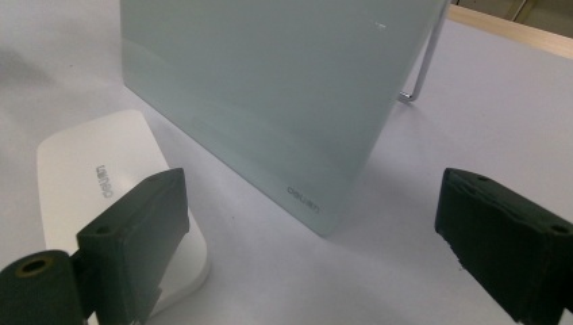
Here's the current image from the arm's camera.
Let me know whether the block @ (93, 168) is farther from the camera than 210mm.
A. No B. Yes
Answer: A. No
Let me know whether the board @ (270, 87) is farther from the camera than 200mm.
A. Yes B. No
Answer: B. No
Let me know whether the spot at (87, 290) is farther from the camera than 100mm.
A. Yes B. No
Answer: B. No
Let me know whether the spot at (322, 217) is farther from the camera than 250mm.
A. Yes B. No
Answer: B. No
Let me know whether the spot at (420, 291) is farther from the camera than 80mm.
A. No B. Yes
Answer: B. Yes
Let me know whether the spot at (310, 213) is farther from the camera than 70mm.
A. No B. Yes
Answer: B. Yes
